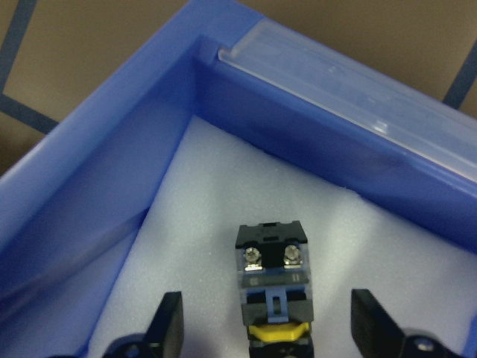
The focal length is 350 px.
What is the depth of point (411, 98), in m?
0.139
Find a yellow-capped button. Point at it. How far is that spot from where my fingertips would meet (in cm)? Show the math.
Where the fingertips would meet: pixel (265, 303), depth: about 16.0 cm
Yellow-capped button: pixel (285, 332), depth: about 13.7 cm
Forward = object depth - fingertip depth = 13.7 - 16.0 = -2.3 cm
Right of the fingertips: about 0.6 cm
Down from the fingertips: about 0.3 cm
Total distance = sqrt(forward^2 + right^2 + down^2) = sqrt((-2.3)^2 + 0.6^2 + 0.3^2) = 2.4 cm
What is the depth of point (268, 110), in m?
0.138
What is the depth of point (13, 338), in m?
0.098
